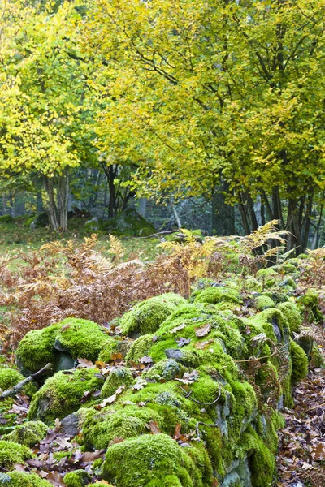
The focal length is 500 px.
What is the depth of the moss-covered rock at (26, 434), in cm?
328.9
